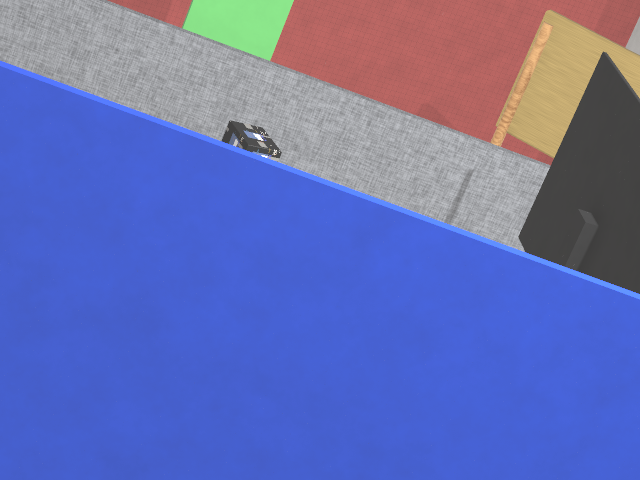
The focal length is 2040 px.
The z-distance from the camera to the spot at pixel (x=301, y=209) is 2.67m.
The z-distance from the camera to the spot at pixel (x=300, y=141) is 4.04m.
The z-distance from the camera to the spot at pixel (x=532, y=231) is 3.63m.
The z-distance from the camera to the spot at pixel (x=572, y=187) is 3.50m.
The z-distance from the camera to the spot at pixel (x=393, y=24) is 6.26m.
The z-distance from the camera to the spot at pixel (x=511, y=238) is 4.12m.
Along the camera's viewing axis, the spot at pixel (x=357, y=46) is 6.26m out.
